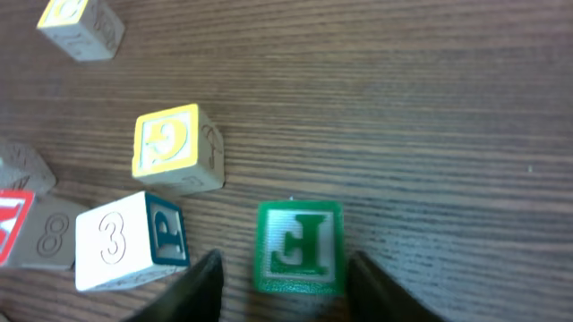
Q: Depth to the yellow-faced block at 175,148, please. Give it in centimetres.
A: Approximately 12.0 centimetres.
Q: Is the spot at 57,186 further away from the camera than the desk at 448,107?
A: Yes
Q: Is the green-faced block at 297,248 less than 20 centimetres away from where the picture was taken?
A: Yes
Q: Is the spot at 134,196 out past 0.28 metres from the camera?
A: No
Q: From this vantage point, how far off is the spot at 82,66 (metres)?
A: I'd estimate 0.199 metres.
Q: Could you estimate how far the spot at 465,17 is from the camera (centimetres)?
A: 15.7 centimetres, roughly.
